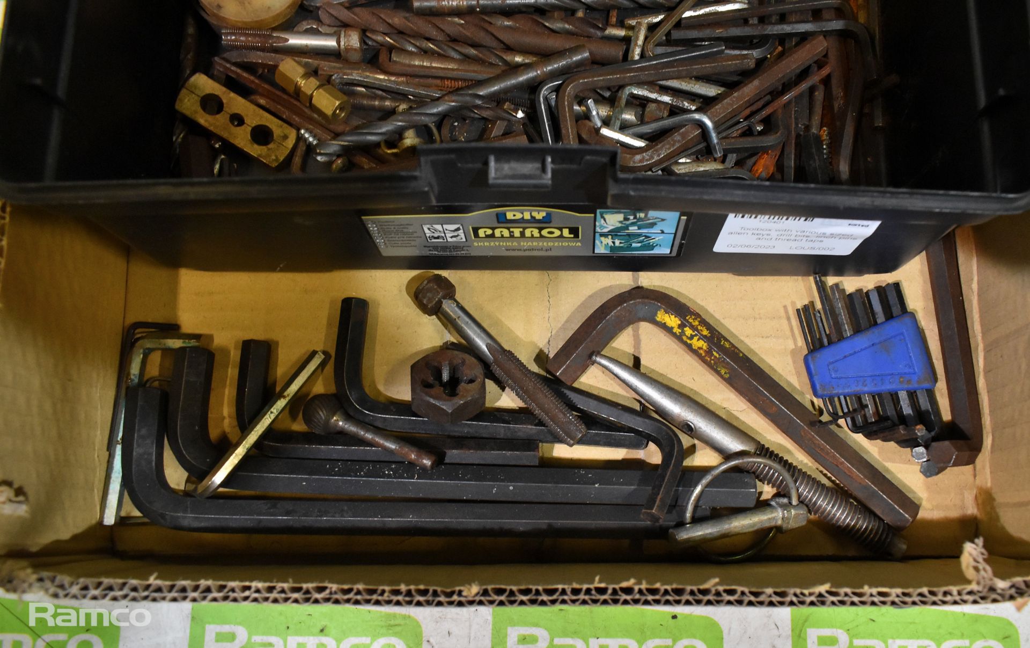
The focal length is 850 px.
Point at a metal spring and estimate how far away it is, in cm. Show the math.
Location: (829, 504)
Opposite edges: (755, 453), (894, 546)
Apparent size = sqrt((894 - 755)^2 + (546 - 453)^2) = 167 px
True size ≈ 6.7 cm
Distance from the camera = focal length * true size / apparent size = 850 * 6.7 / 167 = 34.1 cm
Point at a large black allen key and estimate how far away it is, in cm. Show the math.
Location: (411, 476)
Opposite edges: (168, 431), (753, 505)
Apparent size = sqrt((753 - 168)^2 + (505 - 431)^2) = 590 px
True size ≈ 23.2 cm
Distance from the camera = focal length * true size / apparent size = 850 * 23.2 / 590 = 33.4 cm
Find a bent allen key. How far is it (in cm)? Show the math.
Location: (742, 383)
Opposite edges: (600, 306), (918, 507)
Apparent size = sqrt((918 - 600)^2 + (507 - 306)^2) = 376 px
True size ≈ 15.5 cm
Distance from the camera = focal length * true size / apparent size = 850 * 15.5 / 376 = 35.0 cm
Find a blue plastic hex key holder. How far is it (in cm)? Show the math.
Location: (873, 362)
Opposite edges: (809, 374), (926, 350)
Apparent size = sqrt((926 - 809)^2 + (374 - 350)^2) = 119 px
True size ≈ 4.9 cm
Distance from the camera = focal length * true size / apparent size = 850 * 4.9 / 119 = 35.0 cm
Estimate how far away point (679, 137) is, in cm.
36.9
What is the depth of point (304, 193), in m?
0.29
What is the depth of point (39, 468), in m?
0.32
